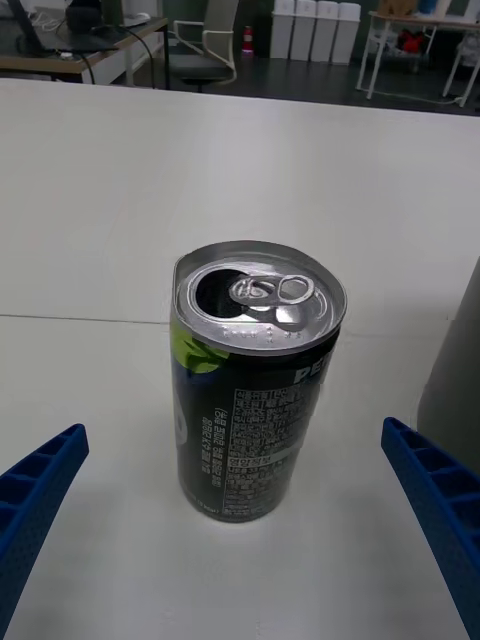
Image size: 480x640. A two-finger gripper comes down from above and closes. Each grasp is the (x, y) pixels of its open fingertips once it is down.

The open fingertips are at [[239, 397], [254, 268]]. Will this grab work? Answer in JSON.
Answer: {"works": false, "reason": "finger_hits_object"}

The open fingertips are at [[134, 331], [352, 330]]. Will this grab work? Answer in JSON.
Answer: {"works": true}

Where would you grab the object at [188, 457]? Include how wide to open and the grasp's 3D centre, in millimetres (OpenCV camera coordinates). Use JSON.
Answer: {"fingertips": [[146, 341], [354, 368]], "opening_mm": 72, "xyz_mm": [4, 11, 136]}

